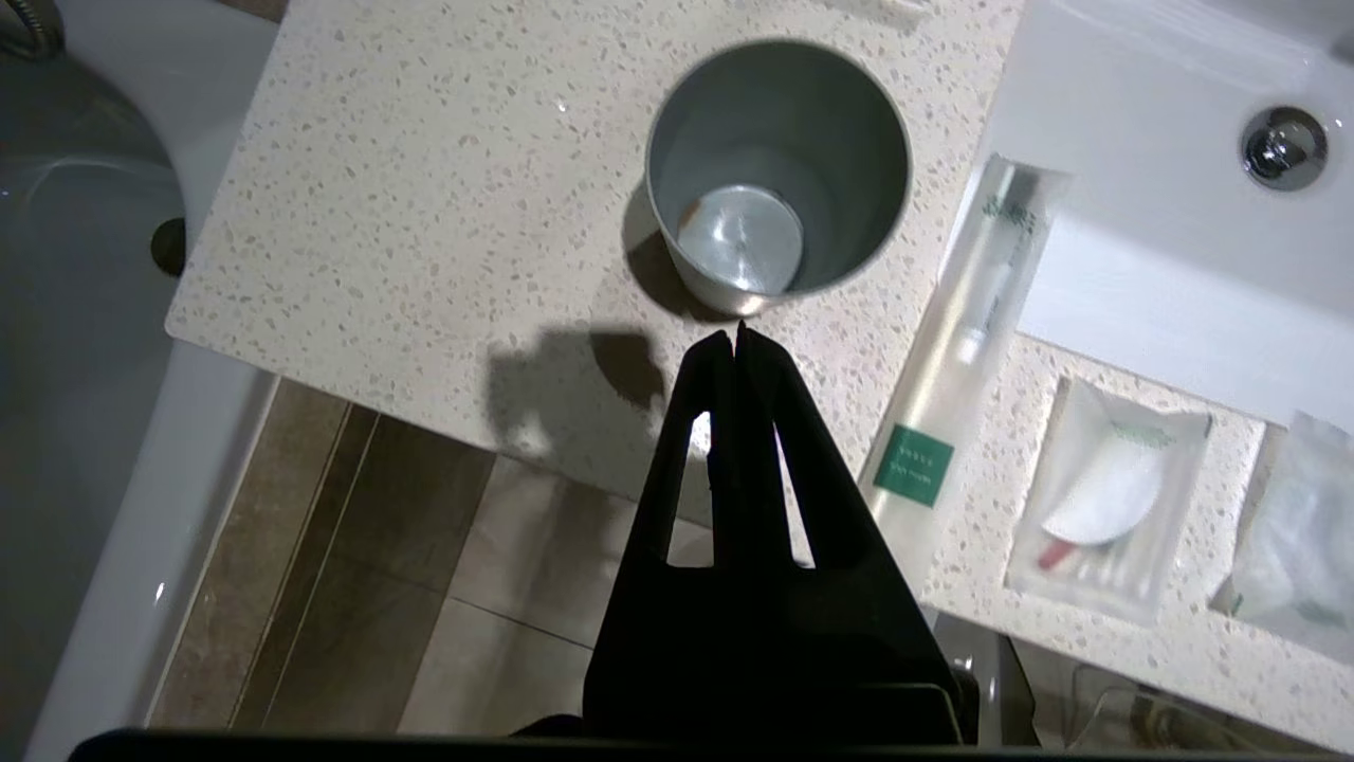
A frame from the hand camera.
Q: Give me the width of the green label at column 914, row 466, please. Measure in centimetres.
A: approximately 3 centimetres
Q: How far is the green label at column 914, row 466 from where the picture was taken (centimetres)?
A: approximately 30 centimetres
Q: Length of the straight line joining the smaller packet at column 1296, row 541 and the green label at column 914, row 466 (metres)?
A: approximately 0.17 metres
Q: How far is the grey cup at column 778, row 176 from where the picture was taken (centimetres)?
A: approximately 29 centimetres
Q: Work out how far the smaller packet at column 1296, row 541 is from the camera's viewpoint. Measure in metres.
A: approximately 0.30 metres
